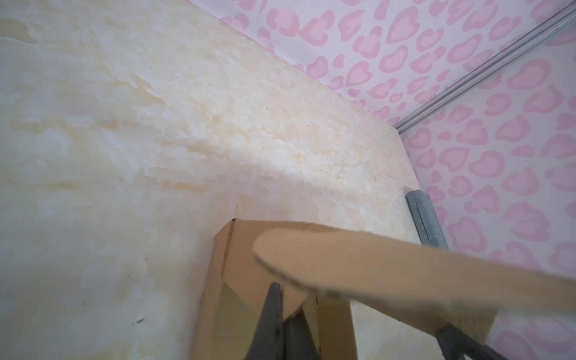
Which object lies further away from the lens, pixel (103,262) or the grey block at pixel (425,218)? The grey block at pixel (425,218).
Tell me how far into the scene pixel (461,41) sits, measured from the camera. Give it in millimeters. Roughly 513 mm.
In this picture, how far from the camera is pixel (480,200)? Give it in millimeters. Roughly 547 mm.
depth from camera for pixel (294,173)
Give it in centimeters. Roughly 34.2 cm.
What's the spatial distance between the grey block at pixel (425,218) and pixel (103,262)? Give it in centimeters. Roughly 59.4 cm.
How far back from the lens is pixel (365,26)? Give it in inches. Roughly 18.3 in.
